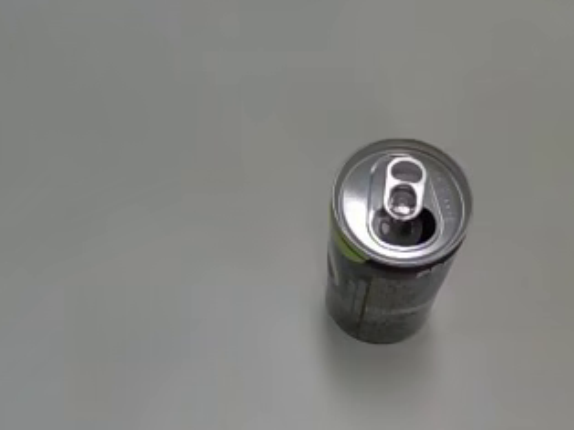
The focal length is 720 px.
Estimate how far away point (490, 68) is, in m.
0.406
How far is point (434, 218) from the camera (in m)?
0.258
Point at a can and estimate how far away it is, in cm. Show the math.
Location: (395, 225)
Edge pixels: (329, 237), (460, 246)
Span in the image = √((460 − 329)² + (246 − 237)²) = 131 px
Physical span ≈ 4.9 cm
Depth = focal length × physical span / span in the image = 720 × 4.9 / 131 = 26.9 cm
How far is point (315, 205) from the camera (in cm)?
36.0
